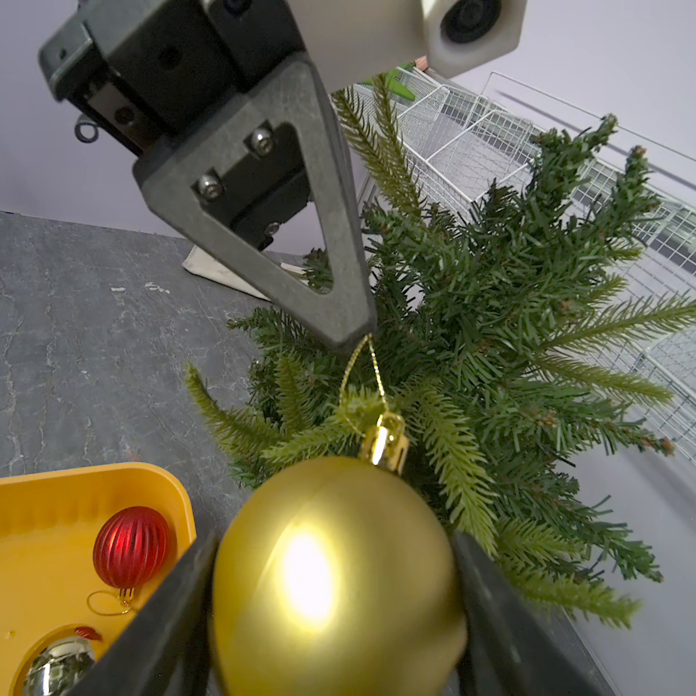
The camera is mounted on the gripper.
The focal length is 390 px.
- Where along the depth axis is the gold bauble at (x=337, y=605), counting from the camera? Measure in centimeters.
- From the viewpoint of this photo, the gold bauble at (x=337, y=605) is 6.7 cm away.
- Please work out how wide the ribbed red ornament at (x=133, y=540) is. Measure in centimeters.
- In reality, the ribbed red ornament at (x=133, y=540) is 5.5 cm wide.
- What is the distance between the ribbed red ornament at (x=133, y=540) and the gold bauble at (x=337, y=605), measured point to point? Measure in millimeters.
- distance from the ribbed red ornament at (x=133, y=540) to the gold bauble at (x=337, y=605) is roughly 306 mm
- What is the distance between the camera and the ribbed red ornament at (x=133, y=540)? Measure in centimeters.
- Measured from the camera, the ribbed red ornament at (x=133, y=540) is 30.8 cm away.
